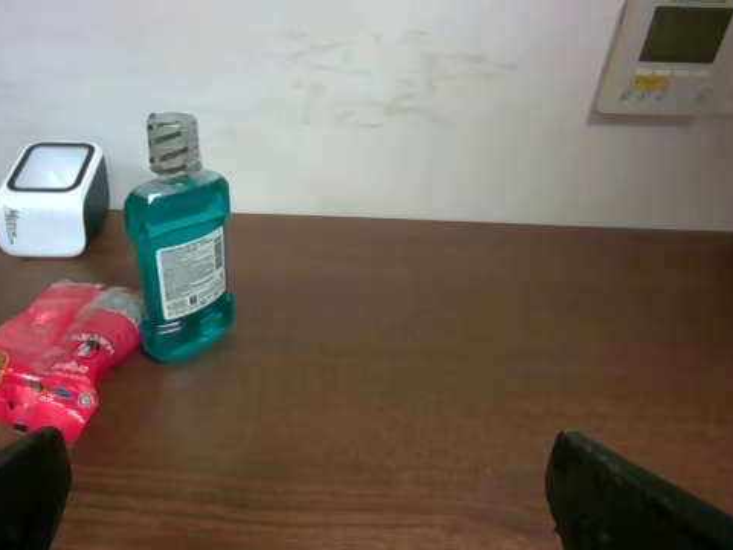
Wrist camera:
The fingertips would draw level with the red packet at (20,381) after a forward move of 177 millimetres.
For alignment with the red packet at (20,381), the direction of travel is left.
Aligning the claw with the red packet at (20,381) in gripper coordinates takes 178 millimetres to the left and 116 millimetres down.
